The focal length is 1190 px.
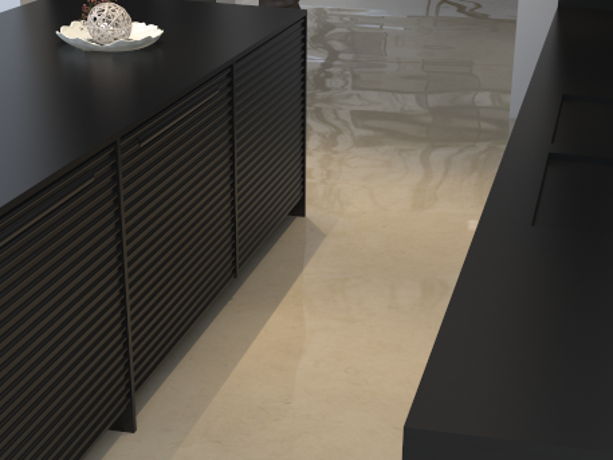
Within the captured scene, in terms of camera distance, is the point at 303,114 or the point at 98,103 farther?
the point at 303,114

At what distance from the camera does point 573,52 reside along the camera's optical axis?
13.5 ft

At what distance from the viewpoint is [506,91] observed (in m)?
7.29

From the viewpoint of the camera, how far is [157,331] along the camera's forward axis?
3464 millimetres

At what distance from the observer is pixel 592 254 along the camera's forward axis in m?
2.28

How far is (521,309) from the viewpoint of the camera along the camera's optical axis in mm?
2028

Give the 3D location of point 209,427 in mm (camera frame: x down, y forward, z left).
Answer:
(556, 3362, 271)

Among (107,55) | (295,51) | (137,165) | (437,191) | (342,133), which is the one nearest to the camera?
(137,165)

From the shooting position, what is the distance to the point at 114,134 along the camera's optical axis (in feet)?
9.93

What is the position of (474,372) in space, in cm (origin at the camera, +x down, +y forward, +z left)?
(22, 180, -26)

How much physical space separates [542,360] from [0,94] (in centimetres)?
202

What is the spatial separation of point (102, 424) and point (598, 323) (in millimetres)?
1583

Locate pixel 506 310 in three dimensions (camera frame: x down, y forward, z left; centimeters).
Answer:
(14, 202, -34)

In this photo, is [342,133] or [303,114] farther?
[342,133]

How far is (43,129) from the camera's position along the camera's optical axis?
3050 mm

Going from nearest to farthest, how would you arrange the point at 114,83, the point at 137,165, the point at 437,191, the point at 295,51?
the point at 137,165 → the point at 114,83 → the point at 295,51 → the point at 437,191

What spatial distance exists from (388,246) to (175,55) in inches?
50.2

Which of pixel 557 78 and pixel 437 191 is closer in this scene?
pixel 557 78

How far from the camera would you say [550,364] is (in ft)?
6.00

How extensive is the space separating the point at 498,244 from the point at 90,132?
1.18m

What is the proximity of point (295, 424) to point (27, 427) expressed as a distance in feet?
2.97

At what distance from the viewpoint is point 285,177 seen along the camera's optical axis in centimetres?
469

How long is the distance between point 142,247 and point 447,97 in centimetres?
411
